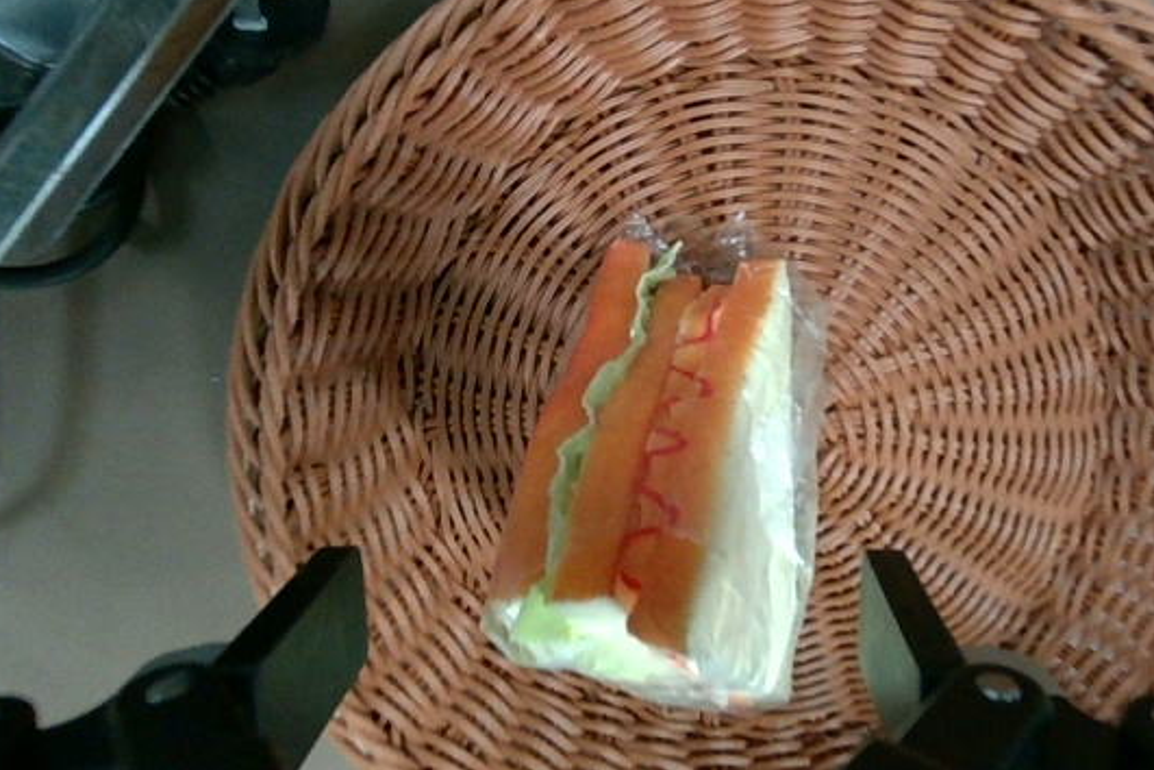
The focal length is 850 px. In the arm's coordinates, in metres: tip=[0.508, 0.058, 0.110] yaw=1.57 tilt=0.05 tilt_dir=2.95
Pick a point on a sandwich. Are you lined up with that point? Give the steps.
Sandwich: pixel (666, 473)
Going straight down, the gripper lands at: (619, 566)
Gap right in the image ≈ 0.009 m
Gap up in the image ≈ 0.017 m
Image right, in the arm's axes = (cos(yaw), sin(yaw)) = (cos(1.57), sin(1.57)) = (0.001, 1.000)
Image up, in the arm's axes = (-sin(yaw), cos(yaw)) = (-1.000, 0.001)
Move = gap right · image right + gap up · image up = 0.009 · (0.001, 1.000) + 0.017 · (-1.000, 0.001) = (-0.017, 0.009) m
New position = tip + move = (0.508, 0.058) + (-0.017, 0.009) = (0.491, 0.067) m
Distance to move = √((-0.017)² + 0.009²) = 0.019 m
Lined up (within 0.02 m)? 0.019 < 0.02, so yes
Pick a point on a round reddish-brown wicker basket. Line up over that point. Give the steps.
Round reddish-brown wicker basket: pixel (1065, 199)
Going straight down, the gripper lands at: (619, 566)
Gap right in the image ≈ 0.129 m
Gap up in the image ≈ 0.068 m
Image right, in the arm's axes = (cos(yaw), sin(yaw)) = (cos(1.57), sin(1.57)) = (0.001, 1.000)
Image up, in the arm's axes = (-sin(yaw), cos(yaw)) = (-1.000, 0.001)
Move = gap right · image right + gap up · image up = 0.129 · (0.001, 1.000) + 0.068 · (-1.000, 0.001) = (-0.068, 0.129) m
New position = tip + move = (0.508, 0.058) + (-0.068, 0.129) = (0.440, 0.187) m
Distance to move = √((-0.068)² + 0.129²) = 0.146 m
Lined up to begin with (within 0.02 m)? 0.146 ≥ 0.02, so no
